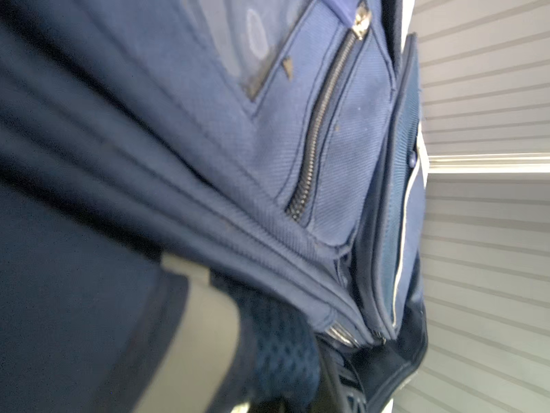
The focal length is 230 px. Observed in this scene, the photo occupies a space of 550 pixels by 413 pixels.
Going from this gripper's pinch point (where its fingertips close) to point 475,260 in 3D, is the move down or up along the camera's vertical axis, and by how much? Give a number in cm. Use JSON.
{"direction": "down", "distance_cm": 8.6}

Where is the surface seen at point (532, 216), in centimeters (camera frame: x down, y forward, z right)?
(2.5, 54.3, 66.0)

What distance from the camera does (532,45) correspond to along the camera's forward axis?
36.2 centimetres

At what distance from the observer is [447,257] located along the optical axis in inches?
24.98

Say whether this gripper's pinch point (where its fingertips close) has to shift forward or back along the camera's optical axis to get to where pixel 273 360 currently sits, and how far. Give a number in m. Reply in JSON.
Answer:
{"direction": "back", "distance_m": 0.033}

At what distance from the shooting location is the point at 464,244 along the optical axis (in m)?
0.619

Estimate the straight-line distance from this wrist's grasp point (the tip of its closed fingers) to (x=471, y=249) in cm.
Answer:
74.6

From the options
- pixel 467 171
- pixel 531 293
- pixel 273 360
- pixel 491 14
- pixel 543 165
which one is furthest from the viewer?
pixel 467 171

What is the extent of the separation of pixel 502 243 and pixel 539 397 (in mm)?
313

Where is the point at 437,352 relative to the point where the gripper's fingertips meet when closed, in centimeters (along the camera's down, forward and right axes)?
(31.0, 48.7, 42.5)

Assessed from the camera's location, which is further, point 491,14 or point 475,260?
point 475,260

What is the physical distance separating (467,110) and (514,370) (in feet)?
1.864

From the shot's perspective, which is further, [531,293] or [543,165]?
[543,165]

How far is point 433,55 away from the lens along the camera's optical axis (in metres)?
0.440

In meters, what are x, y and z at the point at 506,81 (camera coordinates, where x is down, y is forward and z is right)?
(-0.234, 0.429, 0.466)

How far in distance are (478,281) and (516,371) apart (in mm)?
187

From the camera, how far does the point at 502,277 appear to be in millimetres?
545

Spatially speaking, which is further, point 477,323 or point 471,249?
point 471,249

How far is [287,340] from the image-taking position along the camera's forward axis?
6.6 centimetres

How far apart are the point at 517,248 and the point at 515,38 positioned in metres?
0.460

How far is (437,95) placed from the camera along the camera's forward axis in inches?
20.25

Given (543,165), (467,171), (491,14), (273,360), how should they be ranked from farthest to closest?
(467,171), (543,165), (491,14), (273,360)

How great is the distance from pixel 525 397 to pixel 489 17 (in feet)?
2.332

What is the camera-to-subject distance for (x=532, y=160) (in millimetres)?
560

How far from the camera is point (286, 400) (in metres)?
0.061

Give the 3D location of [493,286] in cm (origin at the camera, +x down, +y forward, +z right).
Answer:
(19.2, 55.0, 55.9)

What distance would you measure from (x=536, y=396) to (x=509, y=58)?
2.125 feet
